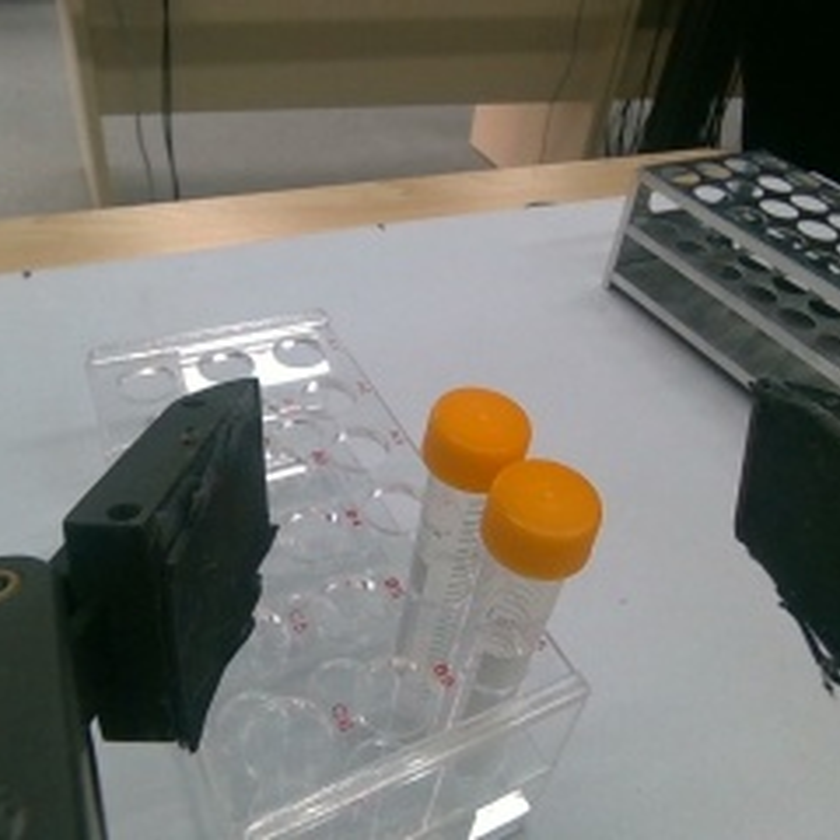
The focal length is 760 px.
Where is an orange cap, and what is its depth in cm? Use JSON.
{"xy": [544, 512], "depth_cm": 13.4}
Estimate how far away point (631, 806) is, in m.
0.218
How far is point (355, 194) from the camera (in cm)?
53.9
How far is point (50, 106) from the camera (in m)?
2.265
